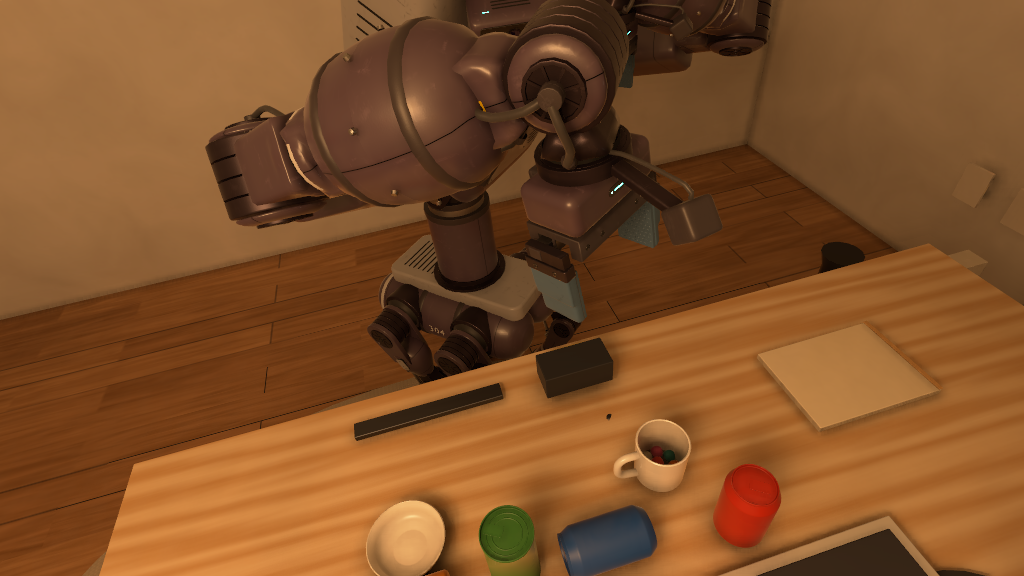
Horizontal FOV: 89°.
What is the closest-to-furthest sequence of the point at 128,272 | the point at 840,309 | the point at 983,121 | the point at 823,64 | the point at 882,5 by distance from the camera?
the point at 840,309 → the point at 983,121 → the point at 882,5 → the point at 823,64 → the point at 128,272

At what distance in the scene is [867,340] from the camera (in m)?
0.914

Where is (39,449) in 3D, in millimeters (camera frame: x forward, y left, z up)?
(1856, 1689, -577)

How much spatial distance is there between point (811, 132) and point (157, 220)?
3.050 meters

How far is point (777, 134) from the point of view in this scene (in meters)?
2.687

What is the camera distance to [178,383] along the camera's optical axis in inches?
79.72

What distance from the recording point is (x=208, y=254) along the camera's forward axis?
250.8 cm

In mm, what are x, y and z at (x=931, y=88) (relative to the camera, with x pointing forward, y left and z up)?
(1864, -1506, 716)

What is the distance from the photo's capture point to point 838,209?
2417mm

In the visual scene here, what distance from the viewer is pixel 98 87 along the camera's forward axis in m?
1.964

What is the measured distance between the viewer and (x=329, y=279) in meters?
2.414

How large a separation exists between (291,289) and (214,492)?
5.485 ft

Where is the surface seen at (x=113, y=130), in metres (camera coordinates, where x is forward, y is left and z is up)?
(2.068, 1.587, 0.627)

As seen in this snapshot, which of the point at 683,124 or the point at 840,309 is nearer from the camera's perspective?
the point at 840,309

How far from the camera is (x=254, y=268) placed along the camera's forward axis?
2.538 meters

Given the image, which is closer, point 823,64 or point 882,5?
point 882,5

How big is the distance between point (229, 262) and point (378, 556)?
7.413 ft

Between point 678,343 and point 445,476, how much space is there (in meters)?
0.482

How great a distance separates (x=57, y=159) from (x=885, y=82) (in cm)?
329.4

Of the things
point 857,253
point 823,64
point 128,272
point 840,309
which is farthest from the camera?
point 128,272

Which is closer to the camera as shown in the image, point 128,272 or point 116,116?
point 116,116

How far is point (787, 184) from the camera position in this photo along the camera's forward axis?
260.9cm

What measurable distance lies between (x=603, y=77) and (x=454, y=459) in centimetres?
68.4
